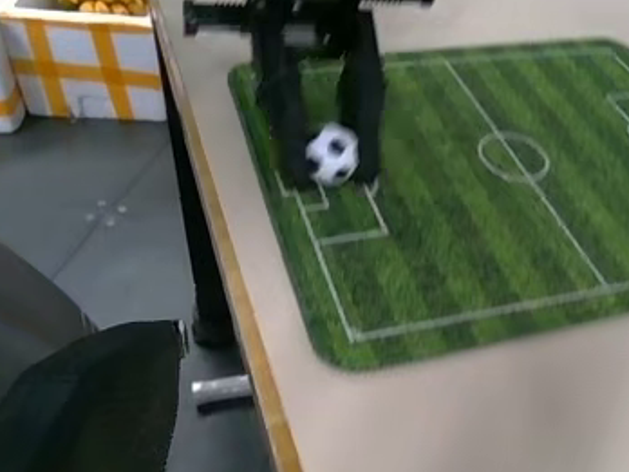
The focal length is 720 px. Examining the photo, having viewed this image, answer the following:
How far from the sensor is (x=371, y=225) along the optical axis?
0.28 m

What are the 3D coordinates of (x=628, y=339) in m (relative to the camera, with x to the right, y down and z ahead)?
(0.112, 0.037, 0.242)

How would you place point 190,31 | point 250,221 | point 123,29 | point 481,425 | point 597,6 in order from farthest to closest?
point 123,29 → point 597,6 → point 190,31 → point 250,221 → point 481,425

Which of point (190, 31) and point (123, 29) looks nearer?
point (190, 31)

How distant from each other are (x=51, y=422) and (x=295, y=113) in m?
0.22

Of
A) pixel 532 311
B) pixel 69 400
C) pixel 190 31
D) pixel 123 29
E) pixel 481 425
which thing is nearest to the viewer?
pixel 69 400

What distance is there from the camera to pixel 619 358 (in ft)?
0.77

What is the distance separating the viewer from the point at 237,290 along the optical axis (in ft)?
0.85

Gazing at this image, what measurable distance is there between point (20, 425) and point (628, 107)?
1.151 feet

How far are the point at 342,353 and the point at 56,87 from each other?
1406mm

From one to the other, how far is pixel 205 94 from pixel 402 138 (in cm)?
9.5

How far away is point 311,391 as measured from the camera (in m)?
0.23

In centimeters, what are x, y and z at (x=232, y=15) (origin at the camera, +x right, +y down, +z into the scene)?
(-3.3, -9.2, 31.3)

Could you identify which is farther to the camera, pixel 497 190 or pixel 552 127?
pixel 552 127

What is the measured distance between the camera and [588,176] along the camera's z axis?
0.31 meters

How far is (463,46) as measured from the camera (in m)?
0.39

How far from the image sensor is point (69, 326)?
51.4 cm

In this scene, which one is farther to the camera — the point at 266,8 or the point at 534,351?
the point at 266,8

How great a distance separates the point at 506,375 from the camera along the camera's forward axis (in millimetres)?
230

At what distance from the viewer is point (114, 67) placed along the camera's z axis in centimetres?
146.0

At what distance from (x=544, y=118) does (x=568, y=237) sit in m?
0.09

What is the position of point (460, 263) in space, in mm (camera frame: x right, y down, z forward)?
(55, 10, 267)

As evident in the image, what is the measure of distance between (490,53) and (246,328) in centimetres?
22.7
